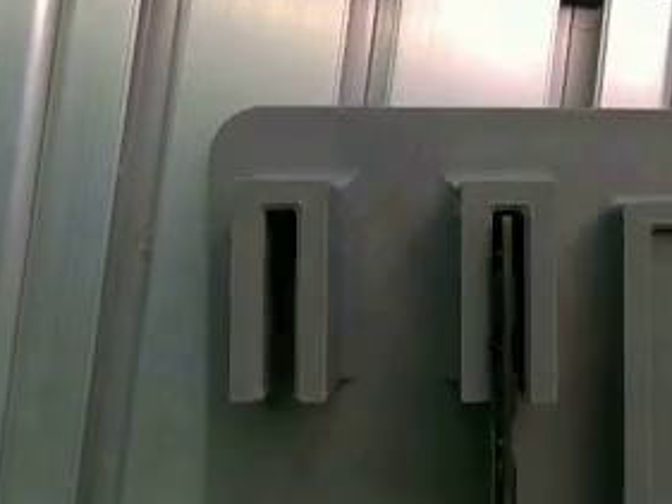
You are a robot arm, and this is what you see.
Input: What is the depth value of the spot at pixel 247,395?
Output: I'd say 0.151 meters.
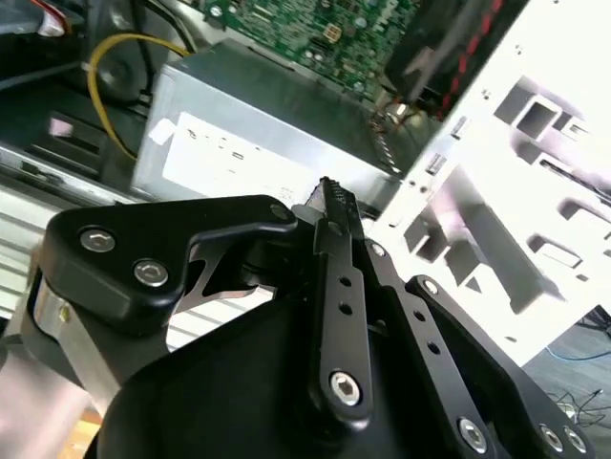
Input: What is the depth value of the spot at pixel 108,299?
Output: I'd say 0.071 meters.
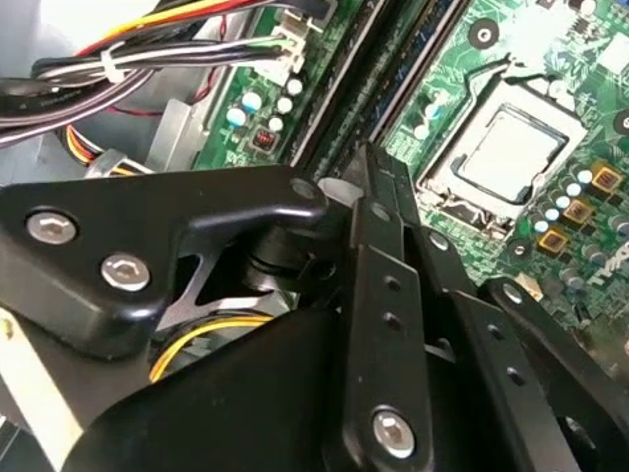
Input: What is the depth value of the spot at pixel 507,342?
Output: I'd say 0.093 meters.
